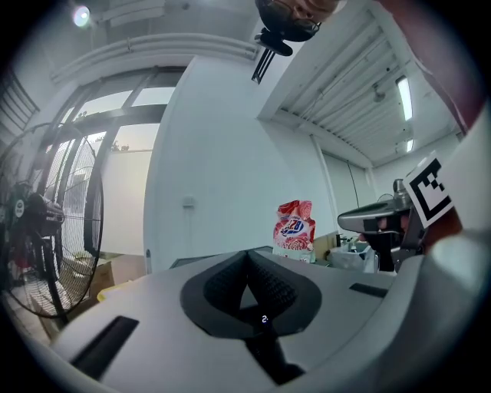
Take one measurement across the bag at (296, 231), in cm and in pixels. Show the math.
True size ≈ 17.7 cm
Opposite edges: (273, 231), (315, 231)
Apparent size = 315 − 273 = 42 px
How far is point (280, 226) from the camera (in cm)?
50.2
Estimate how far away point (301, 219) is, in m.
0.462
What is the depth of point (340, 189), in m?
2.279
